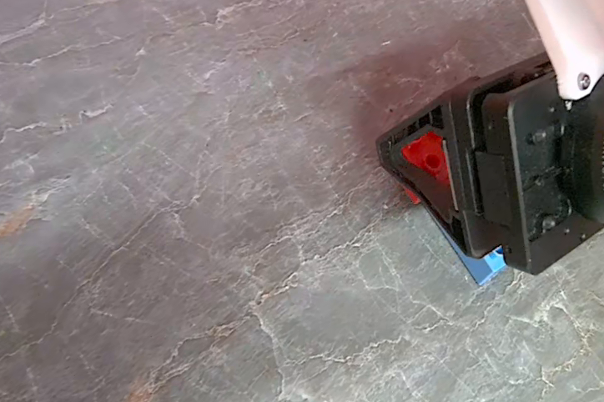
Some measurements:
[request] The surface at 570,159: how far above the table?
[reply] 110 mm
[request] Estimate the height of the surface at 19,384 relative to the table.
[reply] 0 mm
